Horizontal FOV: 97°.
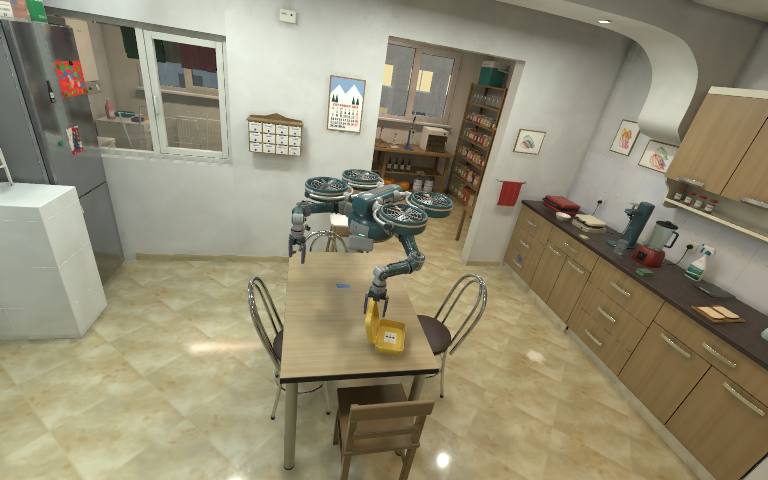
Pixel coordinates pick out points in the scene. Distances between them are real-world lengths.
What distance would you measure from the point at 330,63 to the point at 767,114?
2.941 m

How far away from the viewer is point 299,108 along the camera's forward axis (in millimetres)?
2930

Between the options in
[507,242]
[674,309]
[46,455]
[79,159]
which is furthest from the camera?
[507,242]

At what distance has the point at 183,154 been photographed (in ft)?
9.841

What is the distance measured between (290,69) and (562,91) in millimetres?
2564

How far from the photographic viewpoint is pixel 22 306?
7.152ft

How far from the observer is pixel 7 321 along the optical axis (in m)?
2.206

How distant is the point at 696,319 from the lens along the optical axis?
2111 mm

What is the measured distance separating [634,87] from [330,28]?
9.297 ft

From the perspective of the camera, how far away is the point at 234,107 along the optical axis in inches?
111.31

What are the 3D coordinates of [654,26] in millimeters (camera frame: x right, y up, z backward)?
(1714, 1353, -2163)

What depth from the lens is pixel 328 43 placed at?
274.9 centimetres

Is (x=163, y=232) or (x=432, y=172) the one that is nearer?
(x=163, y=232)

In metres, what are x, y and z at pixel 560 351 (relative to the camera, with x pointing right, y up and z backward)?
(1.534, -0.969, -2.967)

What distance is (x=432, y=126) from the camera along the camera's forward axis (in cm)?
592.7

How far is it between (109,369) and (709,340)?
3728mm

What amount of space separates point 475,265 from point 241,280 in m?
2.613

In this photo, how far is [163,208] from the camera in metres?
3.091

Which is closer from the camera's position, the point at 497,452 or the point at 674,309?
the point at 497,452

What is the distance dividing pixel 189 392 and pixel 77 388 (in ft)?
2.072

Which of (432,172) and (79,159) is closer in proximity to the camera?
(79,159)

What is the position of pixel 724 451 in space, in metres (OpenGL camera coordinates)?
(1.964, -1.220, -1.969)

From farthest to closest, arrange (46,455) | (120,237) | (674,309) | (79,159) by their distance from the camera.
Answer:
(120,237) > (79,159) > (674,309) > (46,455)
